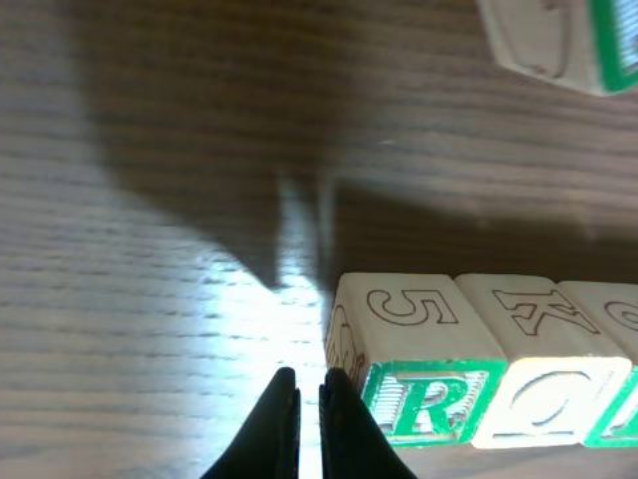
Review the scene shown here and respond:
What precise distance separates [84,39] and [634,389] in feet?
0.440

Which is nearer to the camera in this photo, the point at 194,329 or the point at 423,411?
the point at 423,411

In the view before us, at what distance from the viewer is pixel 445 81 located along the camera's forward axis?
88mm

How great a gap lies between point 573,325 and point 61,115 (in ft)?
0.387

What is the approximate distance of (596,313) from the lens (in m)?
0.107

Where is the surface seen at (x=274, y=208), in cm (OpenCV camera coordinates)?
(-1.0, -0.7, 9.7)

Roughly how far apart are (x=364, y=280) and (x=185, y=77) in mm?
60

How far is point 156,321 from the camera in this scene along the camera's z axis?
0.354 ft

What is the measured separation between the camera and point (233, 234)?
99 millimetres

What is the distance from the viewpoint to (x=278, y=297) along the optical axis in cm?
11.0

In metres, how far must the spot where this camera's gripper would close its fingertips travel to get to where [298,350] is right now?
0.025

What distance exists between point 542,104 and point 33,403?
149 mm

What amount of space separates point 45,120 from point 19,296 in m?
0.044

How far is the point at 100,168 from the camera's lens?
8.6 centimetres

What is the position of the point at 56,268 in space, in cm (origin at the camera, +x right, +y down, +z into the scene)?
(-6.0, 0.7, 9.6)

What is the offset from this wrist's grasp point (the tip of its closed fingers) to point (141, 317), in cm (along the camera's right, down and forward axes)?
(-4.1, -1.4, 1.1)

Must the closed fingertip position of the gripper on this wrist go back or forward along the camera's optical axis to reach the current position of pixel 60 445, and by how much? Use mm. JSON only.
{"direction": "forward", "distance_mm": 30}

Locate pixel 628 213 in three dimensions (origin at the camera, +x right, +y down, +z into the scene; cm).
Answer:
(7.9, -0.7, 11.2)

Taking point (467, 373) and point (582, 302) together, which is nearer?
point (467, 373)

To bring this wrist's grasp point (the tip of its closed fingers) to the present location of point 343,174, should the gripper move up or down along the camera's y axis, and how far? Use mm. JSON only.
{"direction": "up", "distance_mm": 48}

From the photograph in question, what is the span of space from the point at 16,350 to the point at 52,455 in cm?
4.3

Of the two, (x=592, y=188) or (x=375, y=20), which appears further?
(x=592, y=188)

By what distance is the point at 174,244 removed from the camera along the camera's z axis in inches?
3.84

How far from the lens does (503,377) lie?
9.0cm

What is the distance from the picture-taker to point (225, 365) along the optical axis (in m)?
0.119
